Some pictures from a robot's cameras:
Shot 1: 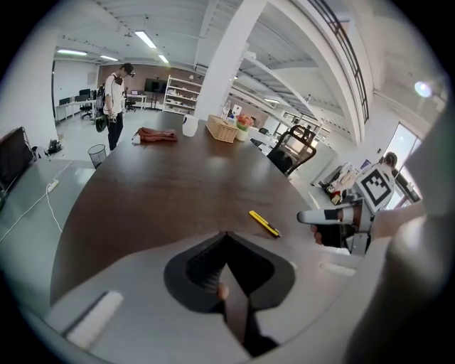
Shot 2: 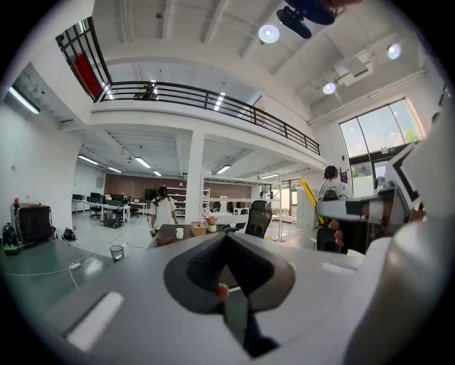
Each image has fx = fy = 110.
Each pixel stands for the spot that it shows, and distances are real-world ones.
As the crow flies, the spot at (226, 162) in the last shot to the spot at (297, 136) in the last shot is 2.845m.
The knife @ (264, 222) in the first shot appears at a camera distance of 0.258m.
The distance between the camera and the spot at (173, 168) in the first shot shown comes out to 0.298m.
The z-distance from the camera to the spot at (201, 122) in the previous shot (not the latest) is 0.811m.
